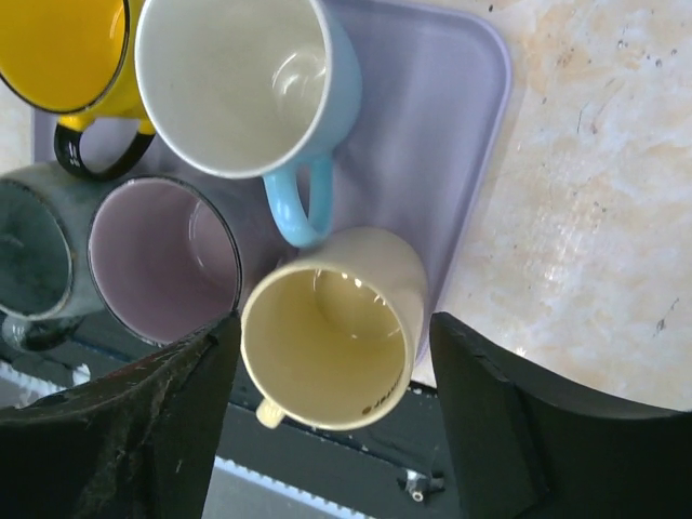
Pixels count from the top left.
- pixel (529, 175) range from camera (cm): 23.7
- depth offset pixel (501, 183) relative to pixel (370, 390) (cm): 3.5
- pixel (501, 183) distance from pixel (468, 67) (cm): 6.6
